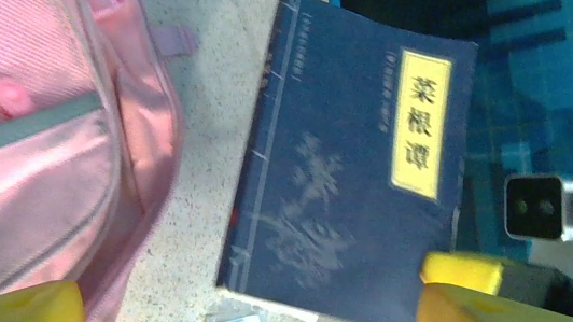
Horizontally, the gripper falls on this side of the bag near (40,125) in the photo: right
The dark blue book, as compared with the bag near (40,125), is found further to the right in the image.
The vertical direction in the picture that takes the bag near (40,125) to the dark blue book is down.
